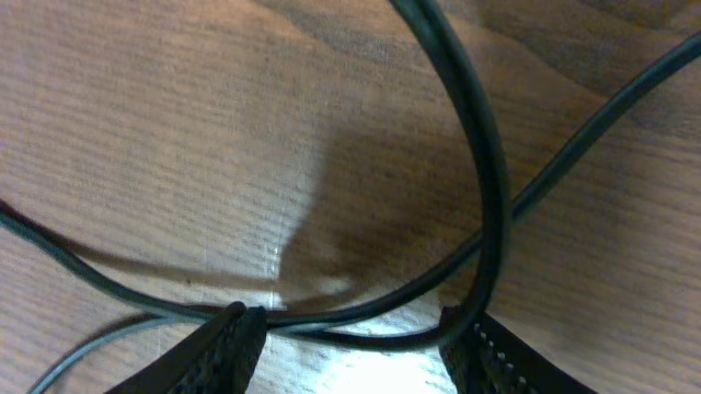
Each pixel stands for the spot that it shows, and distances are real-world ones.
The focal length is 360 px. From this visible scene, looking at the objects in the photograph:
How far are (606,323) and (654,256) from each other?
22 mm

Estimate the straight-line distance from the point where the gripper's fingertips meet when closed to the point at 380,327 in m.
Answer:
0.02

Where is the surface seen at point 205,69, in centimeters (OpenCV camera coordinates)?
(-4.6, -4.0, 11.0)

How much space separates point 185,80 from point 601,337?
0.14 metres

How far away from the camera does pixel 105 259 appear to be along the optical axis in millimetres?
122

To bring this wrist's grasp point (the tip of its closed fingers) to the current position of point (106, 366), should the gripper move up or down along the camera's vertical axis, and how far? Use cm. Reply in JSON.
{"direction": "down", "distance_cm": 2.7}

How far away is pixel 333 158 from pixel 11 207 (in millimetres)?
119

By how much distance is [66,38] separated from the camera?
0.381 ft

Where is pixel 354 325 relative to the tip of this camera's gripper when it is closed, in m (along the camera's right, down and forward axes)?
(0.001, 0.006, 0.015)

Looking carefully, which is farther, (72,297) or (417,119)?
(72,297)

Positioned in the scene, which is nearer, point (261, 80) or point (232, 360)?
point (232, 360)

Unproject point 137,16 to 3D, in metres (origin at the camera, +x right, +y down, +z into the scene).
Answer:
(-0.068, -0.057, 0.111)

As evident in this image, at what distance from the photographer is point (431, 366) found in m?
0.11

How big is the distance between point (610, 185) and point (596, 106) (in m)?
0.02

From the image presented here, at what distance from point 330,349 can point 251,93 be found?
0.08 m

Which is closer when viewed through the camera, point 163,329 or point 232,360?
point 232,360

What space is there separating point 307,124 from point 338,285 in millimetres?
50

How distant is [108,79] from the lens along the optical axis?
11.5 centimetres

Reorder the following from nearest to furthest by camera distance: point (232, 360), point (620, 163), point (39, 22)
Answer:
point (232, 360), point (620, 163), point (39, 22)

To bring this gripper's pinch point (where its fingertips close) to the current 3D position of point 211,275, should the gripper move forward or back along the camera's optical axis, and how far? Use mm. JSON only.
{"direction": "forward", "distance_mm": 21}

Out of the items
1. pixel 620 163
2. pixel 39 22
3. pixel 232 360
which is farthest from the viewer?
pixel 39 22

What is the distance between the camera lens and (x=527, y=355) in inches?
2.58

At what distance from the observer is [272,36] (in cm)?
10.5

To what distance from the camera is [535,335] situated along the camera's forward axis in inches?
4.01

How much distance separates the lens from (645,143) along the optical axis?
0.303 feet

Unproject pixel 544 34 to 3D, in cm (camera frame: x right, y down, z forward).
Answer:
(5.1, -4.3, 9.4)

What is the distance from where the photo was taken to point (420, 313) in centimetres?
10.7
